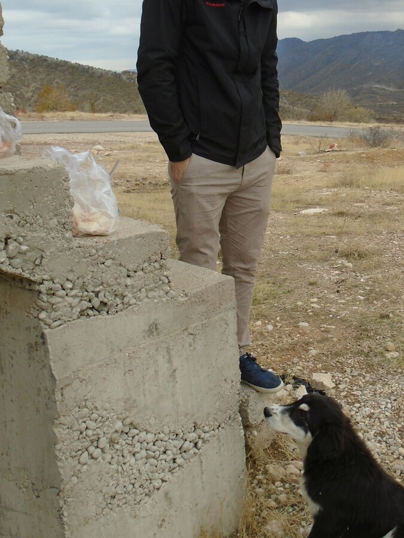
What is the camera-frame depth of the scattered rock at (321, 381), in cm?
374.4
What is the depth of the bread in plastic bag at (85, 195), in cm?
211.9
